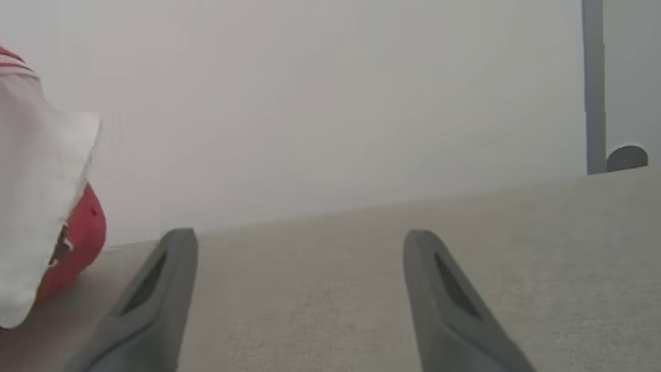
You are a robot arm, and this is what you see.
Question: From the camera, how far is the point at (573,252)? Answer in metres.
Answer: 0.309

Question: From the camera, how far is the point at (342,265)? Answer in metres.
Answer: 0.346

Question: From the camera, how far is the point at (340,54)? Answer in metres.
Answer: 0.540

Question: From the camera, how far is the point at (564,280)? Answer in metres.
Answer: 0.289

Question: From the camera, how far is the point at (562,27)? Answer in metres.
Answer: 0.509

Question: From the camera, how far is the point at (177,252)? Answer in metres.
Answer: 0.098

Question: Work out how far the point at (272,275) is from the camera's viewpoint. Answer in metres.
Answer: 0.355

